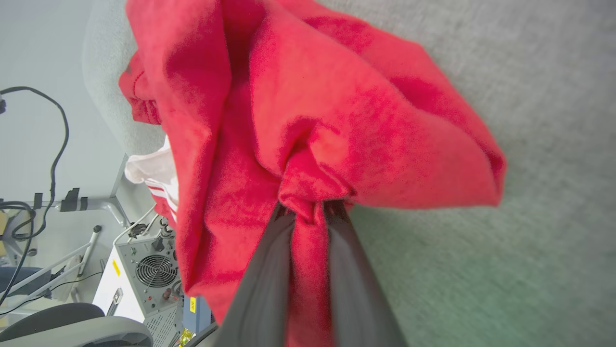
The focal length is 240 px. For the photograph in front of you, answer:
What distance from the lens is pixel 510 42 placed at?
0.075 metres

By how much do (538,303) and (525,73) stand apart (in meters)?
0.074

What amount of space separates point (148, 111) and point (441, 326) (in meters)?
0.220

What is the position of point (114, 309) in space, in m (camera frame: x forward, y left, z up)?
(0.692, 0.591, -0.429)

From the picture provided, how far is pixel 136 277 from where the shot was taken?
0.685 meters

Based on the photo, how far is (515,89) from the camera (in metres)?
0.074

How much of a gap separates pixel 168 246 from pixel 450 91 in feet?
3.161

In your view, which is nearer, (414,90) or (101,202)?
(414,90)

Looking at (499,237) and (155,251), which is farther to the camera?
(155,251)

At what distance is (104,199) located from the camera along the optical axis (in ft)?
3.220

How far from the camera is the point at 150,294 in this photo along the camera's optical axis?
2.174ft

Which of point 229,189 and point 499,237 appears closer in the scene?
point 499,237

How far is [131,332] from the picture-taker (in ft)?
0.799

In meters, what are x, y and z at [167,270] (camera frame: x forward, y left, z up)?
(0.753, 0.453, -0.327)

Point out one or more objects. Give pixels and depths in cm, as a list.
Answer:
- grey fan box (153, 270): 73.1 cm

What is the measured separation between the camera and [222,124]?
0.100m

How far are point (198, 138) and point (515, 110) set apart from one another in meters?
0.112

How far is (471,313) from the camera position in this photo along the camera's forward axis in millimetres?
82
